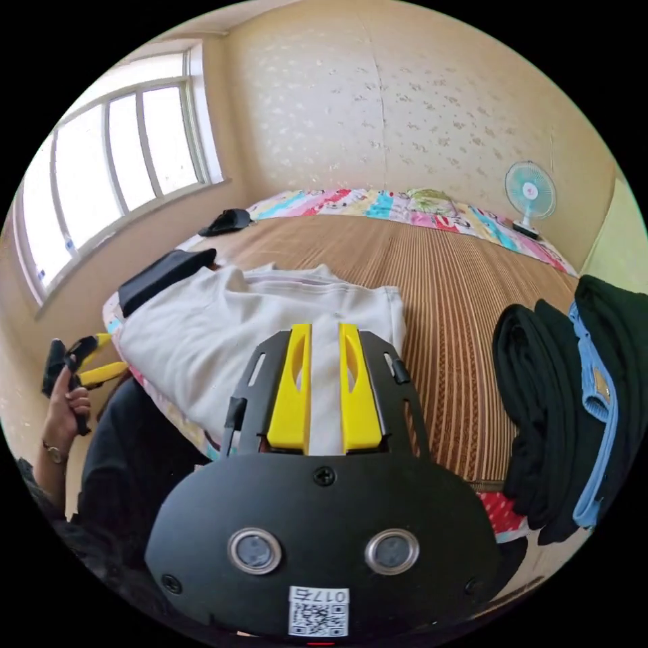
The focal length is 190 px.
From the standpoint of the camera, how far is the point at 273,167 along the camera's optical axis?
1.502 meters

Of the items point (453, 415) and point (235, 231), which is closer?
point (453, 415)

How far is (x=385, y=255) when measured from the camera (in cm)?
52.8

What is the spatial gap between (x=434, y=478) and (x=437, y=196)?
163.4 centimetres

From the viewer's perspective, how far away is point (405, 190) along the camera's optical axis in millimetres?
1287

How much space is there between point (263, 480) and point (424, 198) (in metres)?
1.575

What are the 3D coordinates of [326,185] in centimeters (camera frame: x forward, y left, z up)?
(150.8, -2.2, 137.6)

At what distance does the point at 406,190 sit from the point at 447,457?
1.841 meters

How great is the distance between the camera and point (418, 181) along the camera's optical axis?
118.9cm

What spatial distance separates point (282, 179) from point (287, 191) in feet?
0.472

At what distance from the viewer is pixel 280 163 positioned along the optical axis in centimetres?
145.2

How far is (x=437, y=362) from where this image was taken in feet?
0.909

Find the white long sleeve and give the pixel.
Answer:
(223, 324)

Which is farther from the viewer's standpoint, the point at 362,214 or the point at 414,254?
the point at 362,214

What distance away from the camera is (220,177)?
54.90 inches

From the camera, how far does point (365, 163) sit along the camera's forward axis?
1.238m

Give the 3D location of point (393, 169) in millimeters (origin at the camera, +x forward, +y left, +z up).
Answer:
(1197, -591, 1354)

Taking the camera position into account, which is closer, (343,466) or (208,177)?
(343,466)
